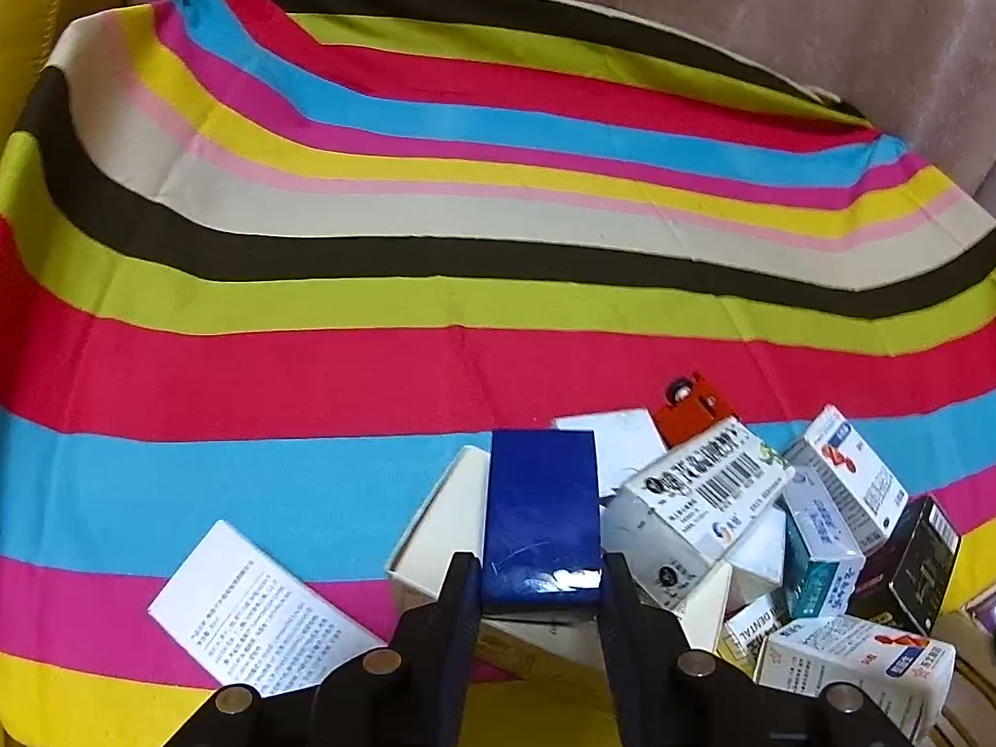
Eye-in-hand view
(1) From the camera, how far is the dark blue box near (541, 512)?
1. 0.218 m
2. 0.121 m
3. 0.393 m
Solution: 2
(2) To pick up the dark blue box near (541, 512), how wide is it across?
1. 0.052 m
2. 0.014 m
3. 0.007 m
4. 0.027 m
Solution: 4
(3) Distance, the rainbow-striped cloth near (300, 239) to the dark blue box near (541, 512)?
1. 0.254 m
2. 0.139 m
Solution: 1
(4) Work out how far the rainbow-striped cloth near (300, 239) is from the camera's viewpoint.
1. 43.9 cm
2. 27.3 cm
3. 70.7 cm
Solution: 2
